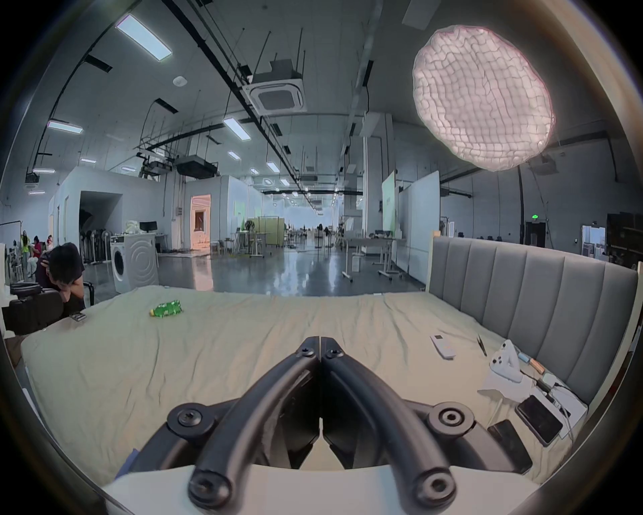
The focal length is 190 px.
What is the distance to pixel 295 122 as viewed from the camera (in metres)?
5.725

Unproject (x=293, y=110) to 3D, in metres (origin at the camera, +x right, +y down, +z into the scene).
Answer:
(-0.560, -2.912, 3.002)

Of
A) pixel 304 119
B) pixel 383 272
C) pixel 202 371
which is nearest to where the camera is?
pixel 202 371

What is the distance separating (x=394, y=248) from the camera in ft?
14.172

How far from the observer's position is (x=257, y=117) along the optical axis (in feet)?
12.541

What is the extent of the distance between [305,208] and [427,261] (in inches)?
217.03

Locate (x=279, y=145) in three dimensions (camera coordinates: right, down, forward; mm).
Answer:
(-1610, -4246, 6315)

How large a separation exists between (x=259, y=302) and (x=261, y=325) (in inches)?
9.96

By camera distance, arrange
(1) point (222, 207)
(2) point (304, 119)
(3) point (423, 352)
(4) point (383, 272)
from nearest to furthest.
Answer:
(3) point (423, 352)
(4) point (383, 272)
(2) point (304, 119)
(1) point (222, 207)

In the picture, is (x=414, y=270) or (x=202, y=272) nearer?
(x=414, y=270)

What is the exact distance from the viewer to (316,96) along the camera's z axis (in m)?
4.289

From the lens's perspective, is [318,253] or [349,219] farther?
[349,219]

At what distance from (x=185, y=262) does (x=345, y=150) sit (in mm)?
6781

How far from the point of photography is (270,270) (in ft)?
12.966

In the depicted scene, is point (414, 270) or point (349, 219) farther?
point (349, 219)

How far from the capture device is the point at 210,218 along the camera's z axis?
6.454 metres

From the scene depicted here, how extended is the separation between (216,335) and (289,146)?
323.55 inches

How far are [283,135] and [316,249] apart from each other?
4754mm

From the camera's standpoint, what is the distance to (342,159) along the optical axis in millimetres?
7360

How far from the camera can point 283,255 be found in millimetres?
5751

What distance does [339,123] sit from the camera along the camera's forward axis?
18.675 ft

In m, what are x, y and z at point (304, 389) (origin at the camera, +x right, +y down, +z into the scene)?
(-0.008, 0.059, 0.072)

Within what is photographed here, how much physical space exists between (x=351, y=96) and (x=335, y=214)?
169.47 inches
